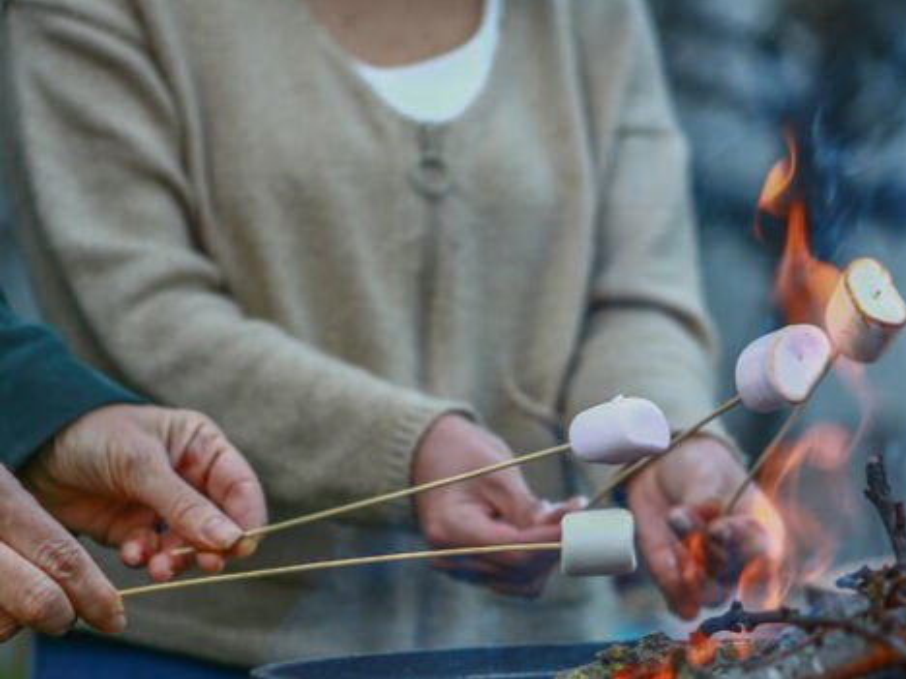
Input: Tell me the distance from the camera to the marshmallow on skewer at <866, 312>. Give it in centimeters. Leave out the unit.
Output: 118.0
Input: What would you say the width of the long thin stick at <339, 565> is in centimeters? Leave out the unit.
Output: 0.3
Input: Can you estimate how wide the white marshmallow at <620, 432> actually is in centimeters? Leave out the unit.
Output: 2.9
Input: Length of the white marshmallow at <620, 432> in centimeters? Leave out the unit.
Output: 4.4
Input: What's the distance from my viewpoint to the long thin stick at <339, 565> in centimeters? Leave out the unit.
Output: 131.2
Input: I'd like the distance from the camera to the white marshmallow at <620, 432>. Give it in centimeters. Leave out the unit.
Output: 118.3
